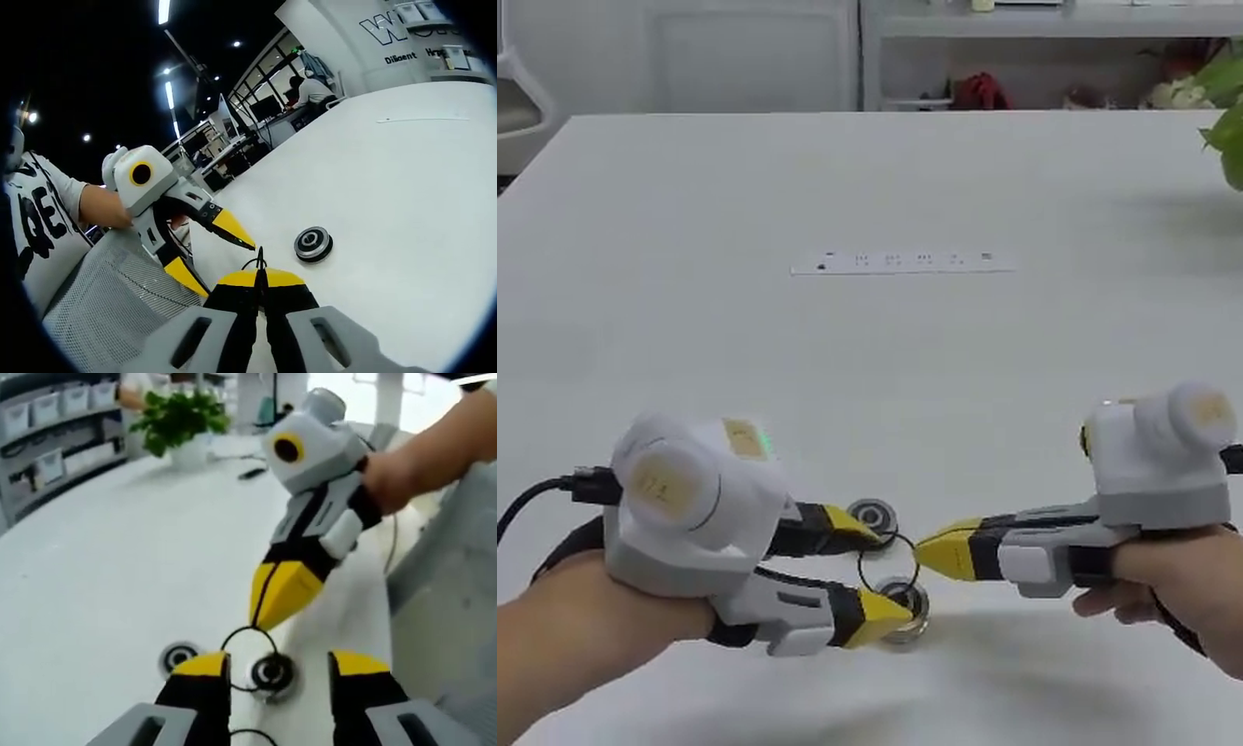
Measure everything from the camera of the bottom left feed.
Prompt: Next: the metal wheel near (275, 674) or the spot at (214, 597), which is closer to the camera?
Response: the metal wheel near (275, 674)

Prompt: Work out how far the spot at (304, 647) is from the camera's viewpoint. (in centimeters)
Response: 19.4 cm

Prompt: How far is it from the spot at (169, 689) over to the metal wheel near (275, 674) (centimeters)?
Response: 10.2 cm

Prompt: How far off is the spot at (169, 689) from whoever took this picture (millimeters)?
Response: 77 mm

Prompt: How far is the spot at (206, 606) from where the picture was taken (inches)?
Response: 9.6 in

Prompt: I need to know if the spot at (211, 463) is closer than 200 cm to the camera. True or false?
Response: true

